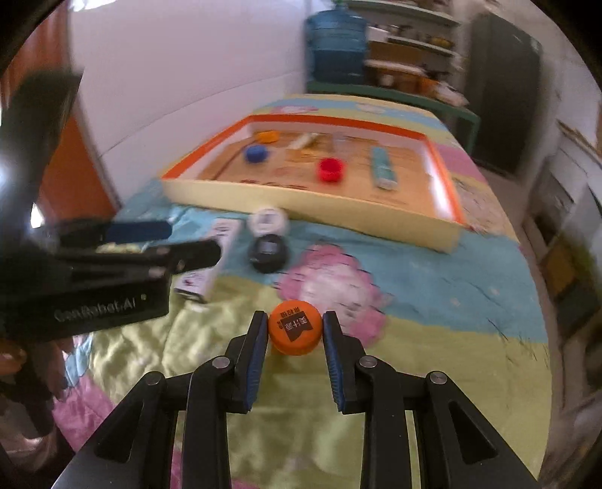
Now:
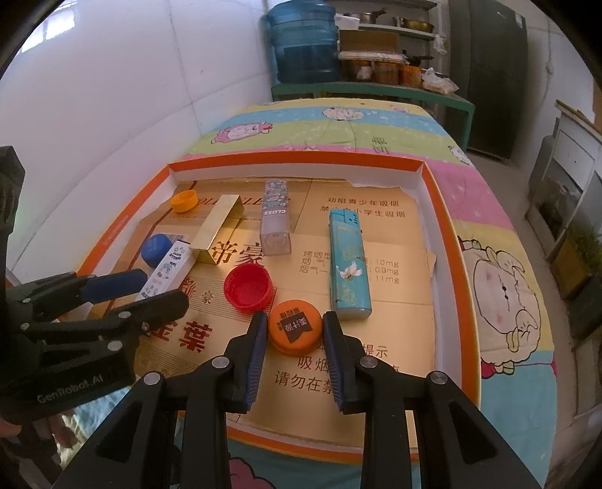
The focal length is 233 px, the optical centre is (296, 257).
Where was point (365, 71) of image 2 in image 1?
[387, 79]
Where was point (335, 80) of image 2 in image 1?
[361, 84]
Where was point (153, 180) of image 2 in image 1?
[239, 122]
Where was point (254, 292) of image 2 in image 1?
[332, 172]
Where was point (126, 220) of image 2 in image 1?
[220, 141]
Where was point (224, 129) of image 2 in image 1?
[276, 106]
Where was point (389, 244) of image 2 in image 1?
[403, 168]
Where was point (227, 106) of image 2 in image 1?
[274, 91]
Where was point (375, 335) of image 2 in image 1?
[399, 197]
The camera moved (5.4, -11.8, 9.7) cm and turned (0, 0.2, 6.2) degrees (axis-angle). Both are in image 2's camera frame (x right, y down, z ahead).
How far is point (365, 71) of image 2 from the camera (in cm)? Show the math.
In image 1: (387, 79)
Lens distortion: too large to triangulate
Depth ≈ 65.9 cm
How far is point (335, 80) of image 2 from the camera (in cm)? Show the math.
In image 1: (361, 84)
Lens distortion: too large to triangulate
Depth ≈ 70.3 cm
